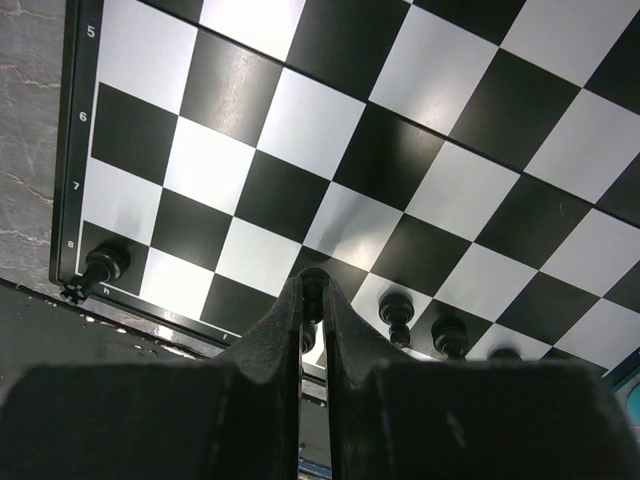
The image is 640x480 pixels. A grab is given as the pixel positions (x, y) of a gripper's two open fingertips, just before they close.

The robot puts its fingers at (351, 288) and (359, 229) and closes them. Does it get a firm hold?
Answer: No

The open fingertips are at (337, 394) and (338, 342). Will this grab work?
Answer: No

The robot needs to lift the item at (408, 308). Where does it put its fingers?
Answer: [[393, 336], [401, 285]]

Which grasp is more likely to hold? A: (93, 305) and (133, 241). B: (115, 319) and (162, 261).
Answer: A

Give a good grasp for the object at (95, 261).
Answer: [[87, 234], [115, 298]]

